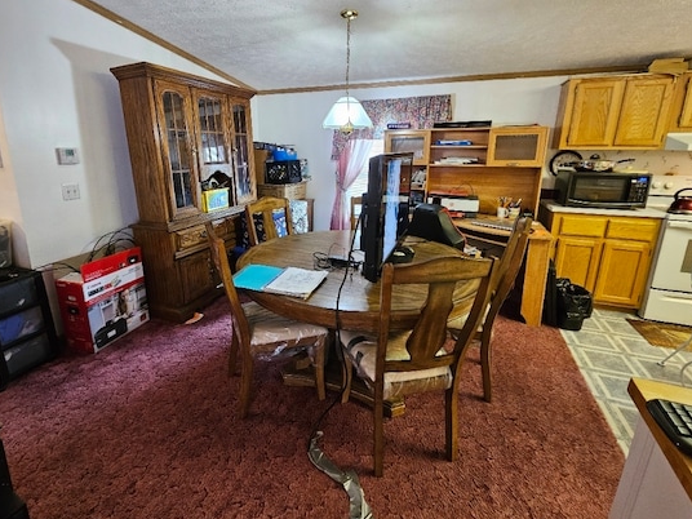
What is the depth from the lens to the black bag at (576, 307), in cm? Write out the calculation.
Opposite edges: (567, 278), (567, 330)
Physical span across the view ≈ 39.8 cm
Span in the image = 330 - 278 = 52 px
Focal length ≈ 340 px
Distance = focal length × physical span / span in the image = 340 × 39.8 / 52 = 260.2 cm
